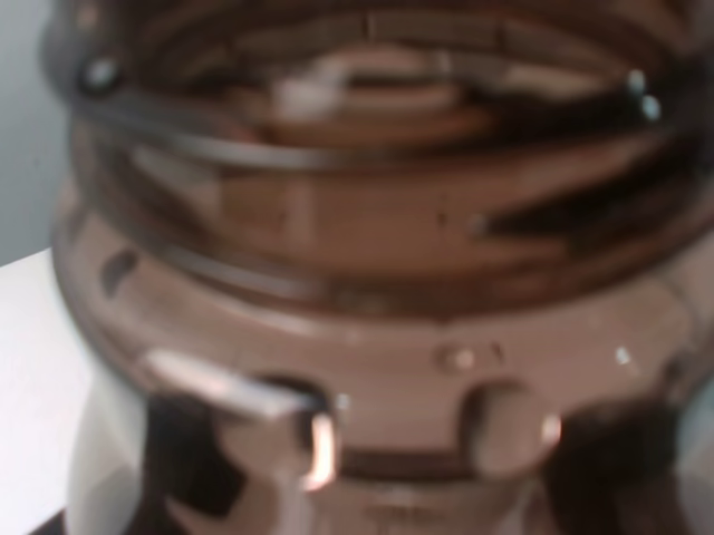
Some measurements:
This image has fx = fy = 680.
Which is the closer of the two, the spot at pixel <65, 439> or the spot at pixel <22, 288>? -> spot at pixel <65, 439>
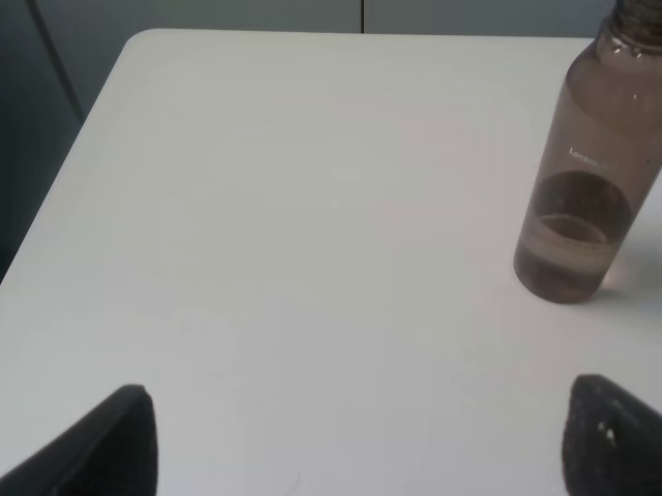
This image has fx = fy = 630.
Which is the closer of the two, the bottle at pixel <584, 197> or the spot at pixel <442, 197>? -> bottle at pixel <584, 197>
